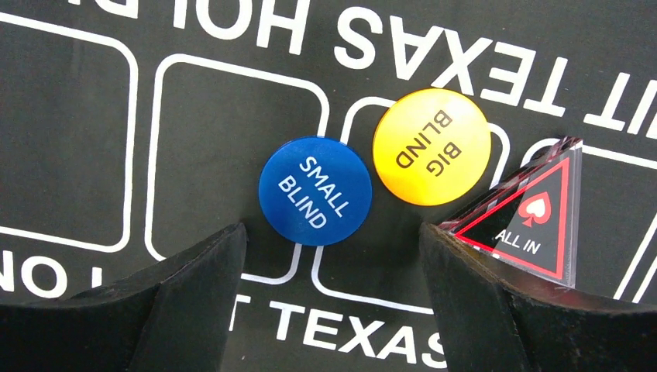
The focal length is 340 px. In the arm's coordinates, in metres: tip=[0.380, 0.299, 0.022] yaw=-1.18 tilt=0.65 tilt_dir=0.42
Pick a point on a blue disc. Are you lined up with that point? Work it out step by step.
Blue disc: pixel (315, 182)
Spot straight below the gripper: (330, 248)
Offset right in the picture ≈ -0.006 m
Offset up in the picture ≈ 0.031 m
Picture right, in the arm's axes = (cos(yaw), sin(yaw)) = (cos(-1.18), sin(-1.18)) = (0.381, -0.925)
Picture up, in the arm's axes = (-sin(yaw), cos(yaw)) = (0.925, 0.381)
Move = offset right * picture right + offset up * picture up = -0.006 * (0.381, -0.925) + 0.031 * (0.925, 0.381) = (0.026, 0.017) m
Target = tip + move = (0.380, 0.299) + (0.026, 0.017) = (0.406, 0.316) m
Distance to move = sqrt(0.026^2 + 0.017^2) = 0.031 m
Lined up (within 0.02 m)? 0.031 >= 0.02, so no
